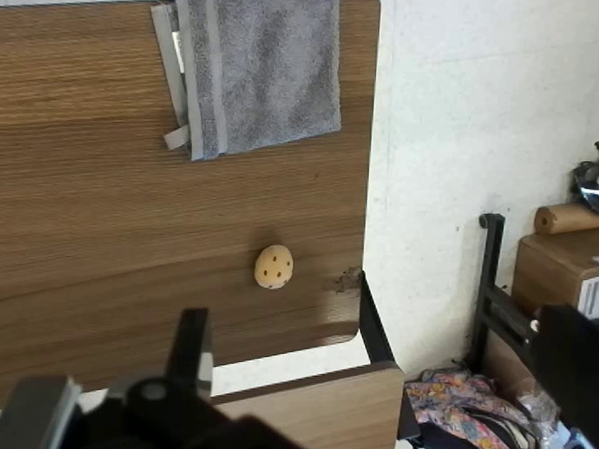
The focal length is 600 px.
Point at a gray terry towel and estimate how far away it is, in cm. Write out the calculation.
Position in the image: (258, 19)
Opposite edges: (185, 68), (338, 58)
Size in the image = sqrt((338 - 185)^2 + (68 - 58)^2) = 153 px
Real size ≈ 16.1 cm
Depth = focal length * real size / size in the image = 600 * 16.1 / 153 = 63.1 cm
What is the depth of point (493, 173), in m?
1.506
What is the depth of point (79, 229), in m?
0.653
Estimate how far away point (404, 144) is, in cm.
139.6
